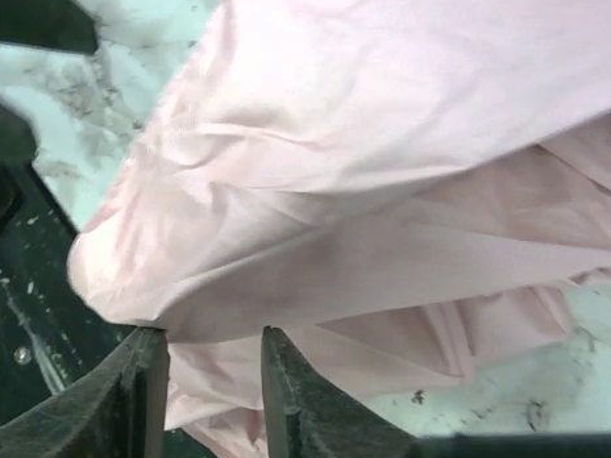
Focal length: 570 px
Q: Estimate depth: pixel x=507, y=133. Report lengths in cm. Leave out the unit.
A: 11.1
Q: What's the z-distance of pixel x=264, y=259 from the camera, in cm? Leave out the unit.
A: 12.6
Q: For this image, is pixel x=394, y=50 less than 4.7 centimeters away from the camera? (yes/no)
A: no
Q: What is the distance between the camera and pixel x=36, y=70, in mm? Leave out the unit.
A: 389
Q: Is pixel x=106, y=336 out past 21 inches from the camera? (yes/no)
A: no
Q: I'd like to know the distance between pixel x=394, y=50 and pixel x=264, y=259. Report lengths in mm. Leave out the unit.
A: 50
